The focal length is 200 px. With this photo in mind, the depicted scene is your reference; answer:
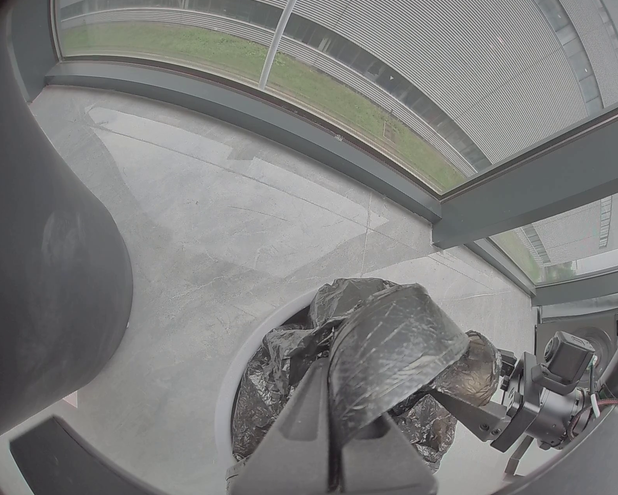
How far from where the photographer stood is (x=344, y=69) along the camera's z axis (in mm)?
339

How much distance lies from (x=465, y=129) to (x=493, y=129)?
75mm

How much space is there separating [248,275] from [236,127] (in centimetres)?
34.2

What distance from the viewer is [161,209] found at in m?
0.327

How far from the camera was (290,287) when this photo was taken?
1.255 feet

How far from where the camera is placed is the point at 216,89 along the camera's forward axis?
0.380 meters

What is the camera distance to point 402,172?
1.740ft

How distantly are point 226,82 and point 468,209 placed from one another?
0.725 meters

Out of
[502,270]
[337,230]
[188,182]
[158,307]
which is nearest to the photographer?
[158,307]

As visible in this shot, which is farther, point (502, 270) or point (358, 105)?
point (502, 270)

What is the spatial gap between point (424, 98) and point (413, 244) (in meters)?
0.386

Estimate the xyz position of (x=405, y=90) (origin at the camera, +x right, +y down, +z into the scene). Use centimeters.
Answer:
(20.0, -34.5, 34.3)

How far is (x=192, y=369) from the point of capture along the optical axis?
28.2 cm

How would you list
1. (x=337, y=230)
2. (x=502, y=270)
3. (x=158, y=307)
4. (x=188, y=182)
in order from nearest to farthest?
(x=158, y=307) → (x=188, y=182) → (x=337, y=230) → (x=502, y=270)

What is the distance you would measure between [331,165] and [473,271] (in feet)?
2.276

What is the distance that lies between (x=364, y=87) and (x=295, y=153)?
0.718 feet

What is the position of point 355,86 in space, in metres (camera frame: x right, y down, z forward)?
(0.093, -0.356, 0.368)

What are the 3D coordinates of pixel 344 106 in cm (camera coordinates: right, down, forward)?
(7.8, -33.7, 42.1)

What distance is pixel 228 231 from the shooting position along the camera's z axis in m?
0.366

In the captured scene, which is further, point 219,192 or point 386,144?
point 386,144

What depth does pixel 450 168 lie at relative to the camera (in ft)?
1.587

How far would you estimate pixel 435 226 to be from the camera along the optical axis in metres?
0.582

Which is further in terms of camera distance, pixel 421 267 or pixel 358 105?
pixel 421 267
